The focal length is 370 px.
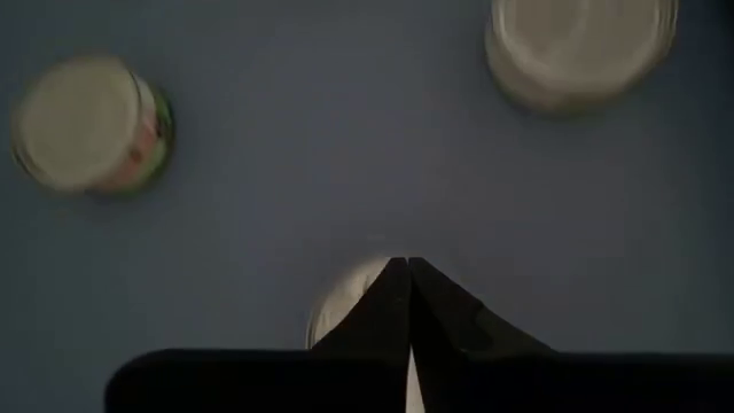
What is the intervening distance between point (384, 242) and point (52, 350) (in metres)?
0.218

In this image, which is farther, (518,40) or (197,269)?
(197,269)

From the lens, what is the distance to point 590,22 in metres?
0.183

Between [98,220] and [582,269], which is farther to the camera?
[98,220]

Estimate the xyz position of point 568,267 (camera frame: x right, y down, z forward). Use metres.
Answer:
(0.105, 0.031, 0.196)

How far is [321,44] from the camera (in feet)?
0.767

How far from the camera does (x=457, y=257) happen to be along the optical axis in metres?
0.205

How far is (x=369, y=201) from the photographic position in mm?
216

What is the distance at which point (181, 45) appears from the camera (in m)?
0.248

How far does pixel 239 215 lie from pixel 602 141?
8.32 inches

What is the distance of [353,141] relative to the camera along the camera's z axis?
0.222 metres

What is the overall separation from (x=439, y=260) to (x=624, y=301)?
0.096m

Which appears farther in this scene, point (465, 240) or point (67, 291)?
point (67, 291)

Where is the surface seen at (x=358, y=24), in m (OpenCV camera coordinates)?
(-0.007, -0.115, 0.232)

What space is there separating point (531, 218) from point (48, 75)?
293 mm

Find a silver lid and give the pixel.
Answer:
(343, 301)

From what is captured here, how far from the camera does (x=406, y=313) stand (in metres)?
0.070

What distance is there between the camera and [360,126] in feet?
0.731
